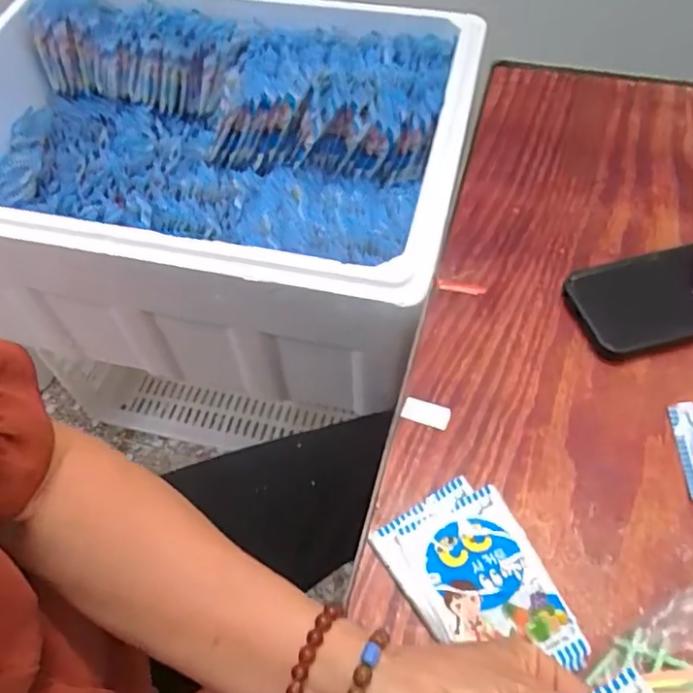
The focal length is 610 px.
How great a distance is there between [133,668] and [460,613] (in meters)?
0.228

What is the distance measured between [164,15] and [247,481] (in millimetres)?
564

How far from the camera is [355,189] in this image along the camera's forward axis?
73.2 cm

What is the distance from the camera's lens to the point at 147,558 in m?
0.296

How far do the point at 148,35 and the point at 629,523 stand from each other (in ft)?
2.371

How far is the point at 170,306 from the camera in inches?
22.78

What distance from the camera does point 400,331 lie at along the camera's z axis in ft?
1.737

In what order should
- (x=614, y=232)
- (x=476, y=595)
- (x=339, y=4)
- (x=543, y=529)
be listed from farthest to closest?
1. (x=339, y=4)
2. (x=614, y=232)
3. (x=543, y=529)
4. (x=476, y=595)

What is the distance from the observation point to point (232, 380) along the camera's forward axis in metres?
0.656

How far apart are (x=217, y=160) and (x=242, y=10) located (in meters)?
0.190

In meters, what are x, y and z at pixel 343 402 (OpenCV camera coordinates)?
(-0.004, 0.059, 0.642)

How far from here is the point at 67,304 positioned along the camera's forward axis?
0.623 m

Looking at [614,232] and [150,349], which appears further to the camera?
[150,349]

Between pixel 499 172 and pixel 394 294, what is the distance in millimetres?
173

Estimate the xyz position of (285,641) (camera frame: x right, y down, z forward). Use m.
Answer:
(-0.028, 0.135, 0.277)

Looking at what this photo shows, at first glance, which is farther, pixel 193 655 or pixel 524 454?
pixel 524 454

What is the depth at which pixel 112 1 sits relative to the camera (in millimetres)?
767

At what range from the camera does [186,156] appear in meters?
0.770

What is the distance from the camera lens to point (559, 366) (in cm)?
44.9

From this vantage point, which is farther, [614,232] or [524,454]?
[614,232]

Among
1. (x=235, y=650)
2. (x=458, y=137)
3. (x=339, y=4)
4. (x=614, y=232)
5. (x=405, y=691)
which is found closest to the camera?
(x=405, y=691)

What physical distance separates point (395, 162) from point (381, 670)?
56.6 centimetres

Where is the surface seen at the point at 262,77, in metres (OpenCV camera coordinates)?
(-0.096, -0.304, 0.703)
